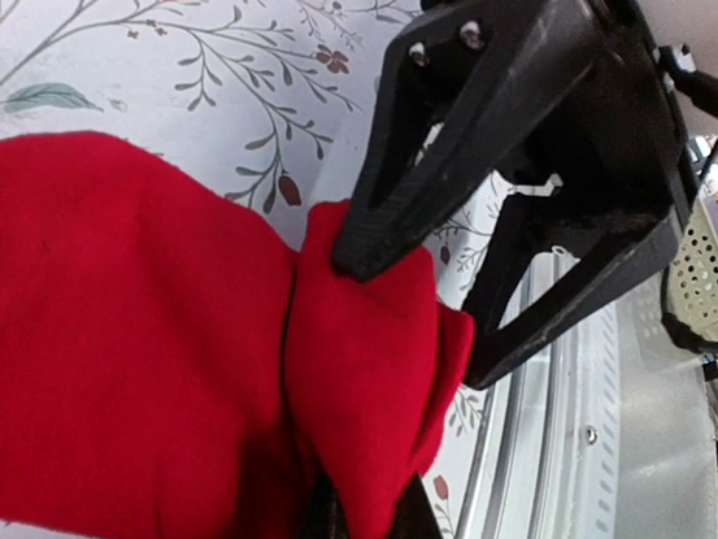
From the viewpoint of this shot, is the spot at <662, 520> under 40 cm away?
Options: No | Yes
Yes
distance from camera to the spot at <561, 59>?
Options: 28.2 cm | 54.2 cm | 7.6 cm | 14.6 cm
7.6 cm
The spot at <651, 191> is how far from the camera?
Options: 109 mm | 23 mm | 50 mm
109 mm
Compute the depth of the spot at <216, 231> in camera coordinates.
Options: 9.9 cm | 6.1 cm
9.9 cm
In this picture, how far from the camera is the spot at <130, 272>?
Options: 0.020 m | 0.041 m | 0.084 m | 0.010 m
0.084 m
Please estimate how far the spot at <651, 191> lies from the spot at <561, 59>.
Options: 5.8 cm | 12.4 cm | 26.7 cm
5.8 cm
